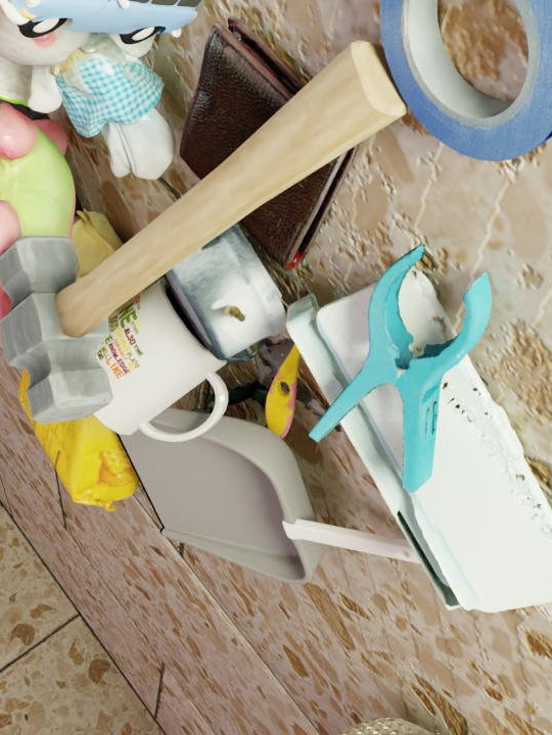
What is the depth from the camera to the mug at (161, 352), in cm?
66.1
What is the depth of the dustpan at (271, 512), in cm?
70.3
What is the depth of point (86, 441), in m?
0.782
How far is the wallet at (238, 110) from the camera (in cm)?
51.2
